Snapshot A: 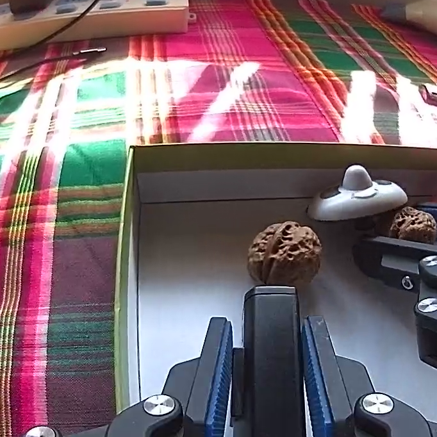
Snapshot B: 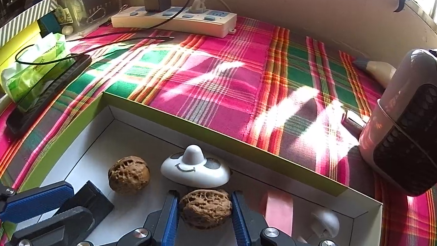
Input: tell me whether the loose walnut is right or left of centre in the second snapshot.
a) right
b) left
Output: b)
